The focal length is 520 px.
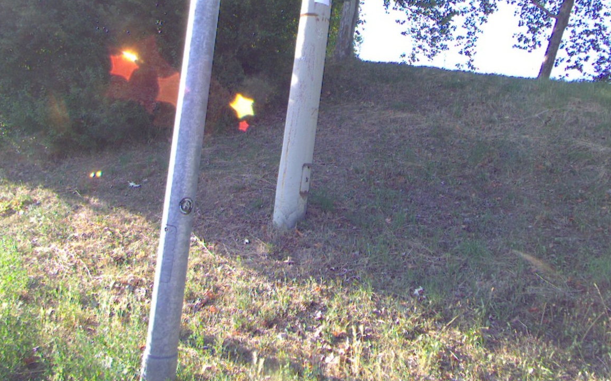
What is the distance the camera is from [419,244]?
530 centimetres

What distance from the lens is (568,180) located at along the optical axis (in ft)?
23.0

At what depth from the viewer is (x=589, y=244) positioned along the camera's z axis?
209 inches

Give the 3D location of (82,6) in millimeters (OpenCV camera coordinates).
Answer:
(-3632, -2902, 8471)

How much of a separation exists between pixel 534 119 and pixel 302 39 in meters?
5.57

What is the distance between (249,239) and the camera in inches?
220

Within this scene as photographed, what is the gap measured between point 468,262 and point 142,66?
641cm

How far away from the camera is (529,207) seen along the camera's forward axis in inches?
244

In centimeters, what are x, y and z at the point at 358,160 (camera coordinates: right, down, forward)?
(81, -43, 787)

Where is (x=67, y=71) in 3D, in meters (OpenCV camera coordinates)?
(-4.15, -2.01, 9.14)

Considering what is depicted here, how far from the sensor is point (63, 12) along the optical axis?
913cm

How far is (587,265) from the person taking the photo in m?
4.84

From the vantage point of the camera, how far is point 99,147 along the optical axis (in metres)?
8.89

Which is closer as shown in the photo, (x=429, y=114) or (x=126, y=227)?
(x=126, y=227)

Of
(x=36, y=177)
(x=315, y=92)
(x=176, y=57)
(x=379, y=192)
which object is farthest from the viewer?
(x=176, y=57)

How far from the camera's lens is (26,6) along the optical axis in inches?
338

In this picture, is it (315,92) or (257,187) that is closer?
(315,92)

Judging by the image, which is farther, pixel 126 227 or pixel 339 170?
pixel 339 170

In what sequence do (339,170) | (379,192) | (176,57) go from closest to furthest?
1. (379,192)
2. (339,170)
3. (176,57)

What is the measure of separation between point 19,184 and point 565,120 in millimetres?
9089

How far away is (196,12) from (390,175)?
4.82m

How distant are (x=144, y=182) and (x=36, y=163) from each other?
2.58m

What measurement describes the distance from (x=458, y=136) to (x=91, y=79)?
19.7ft
